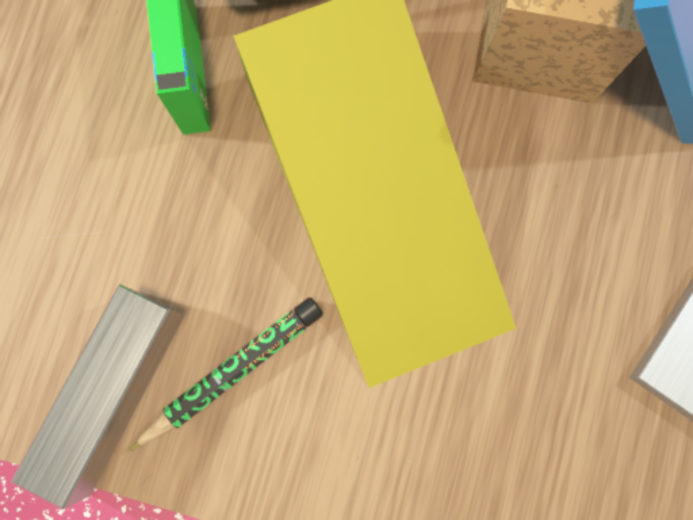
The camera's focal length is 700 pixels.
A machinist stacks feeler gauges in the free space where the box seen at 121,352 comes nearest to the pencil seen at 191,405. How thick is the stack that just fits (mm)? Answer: 6 millimetres
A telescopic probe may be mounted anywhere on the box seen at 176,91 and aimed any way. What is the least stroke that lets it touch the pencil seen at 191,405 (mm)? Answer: 84 millimetres
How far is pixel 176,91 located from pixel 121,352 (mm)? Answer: 99 millimetres
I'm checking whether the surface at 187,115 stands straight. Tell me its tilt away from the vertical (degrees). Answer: 0°
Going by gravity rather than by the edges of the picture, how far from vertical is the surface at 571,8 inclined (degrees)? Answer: 90°
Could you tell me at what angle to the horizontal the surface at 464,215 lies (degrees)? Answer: 17°
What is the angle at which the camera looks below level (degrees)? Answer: 80°
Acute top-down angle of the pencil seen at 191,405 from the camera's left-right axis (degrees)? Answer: 38°
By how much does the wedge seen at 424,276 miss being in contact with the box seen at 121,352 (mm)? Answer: 59 millimetres
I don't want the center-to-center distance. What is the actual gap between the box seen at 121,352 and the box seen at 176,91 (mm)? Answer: 70 millimetres
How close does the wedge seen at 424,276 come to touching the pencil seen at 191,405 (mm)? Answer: 6 millimetres
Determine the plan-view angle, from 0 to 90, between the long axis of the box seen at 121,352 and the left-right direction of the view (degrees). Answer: 64°
